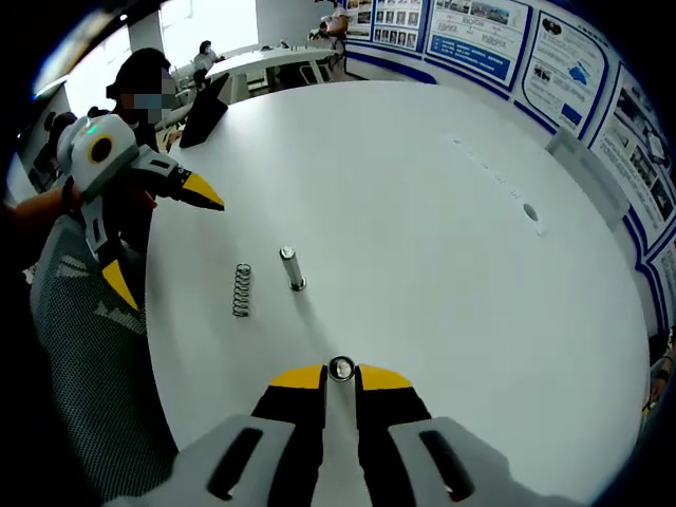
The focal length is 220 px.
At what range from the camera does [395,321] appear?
0.196m

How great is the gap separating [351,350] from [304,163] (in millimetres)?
266

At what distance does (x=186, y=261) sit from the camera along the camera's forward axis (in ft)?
0.722

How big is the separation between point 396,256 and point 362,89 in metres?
0.600

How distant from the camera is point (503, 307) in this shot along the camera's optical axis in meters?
0.202

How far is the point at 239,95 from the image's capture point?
4.780 ft

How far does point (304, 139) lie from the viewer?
347mm

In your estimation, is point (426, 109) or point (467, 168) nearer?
point (467, 168)

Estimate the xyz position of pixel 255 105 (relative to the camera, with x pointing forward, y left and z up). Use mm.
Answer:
(465, 237, 426)

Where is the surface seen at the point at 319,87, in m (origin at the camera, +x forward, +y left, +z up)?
(0.536, 0.070, 0.542)

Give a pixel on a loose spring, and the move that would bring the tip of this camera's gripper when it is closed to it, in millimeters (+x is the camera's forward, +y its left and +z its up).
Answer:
(241, 288), offset (79, 104, 34)

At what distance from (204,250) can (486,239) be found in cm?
35.4

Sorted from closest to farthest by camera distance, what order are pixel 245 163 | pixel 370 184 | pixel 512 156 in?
pixel 370 184 < pixel 245 163 < pixel 512 156

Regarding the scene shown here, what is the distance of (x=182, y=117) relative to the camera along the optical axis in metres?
1.324

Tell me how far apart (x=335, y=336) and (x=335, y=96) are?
0.587 meters

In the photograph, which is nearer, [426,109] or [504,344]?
[504,344]

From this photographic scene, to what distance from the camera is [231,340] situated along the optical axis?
0.180m

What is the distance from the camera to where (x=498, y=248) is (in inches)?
9.58
